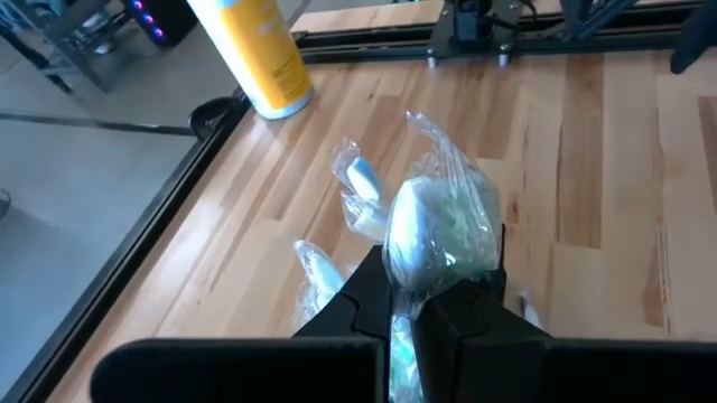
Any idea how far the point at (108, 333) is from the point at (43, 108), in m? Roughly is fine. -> roughly 4.0 m
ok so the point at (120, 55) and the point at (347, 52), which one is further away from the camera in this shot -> the point at (120, 55)
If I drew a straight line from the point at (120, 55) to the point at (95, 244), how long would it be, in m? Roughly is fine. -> roughly 2.4 m
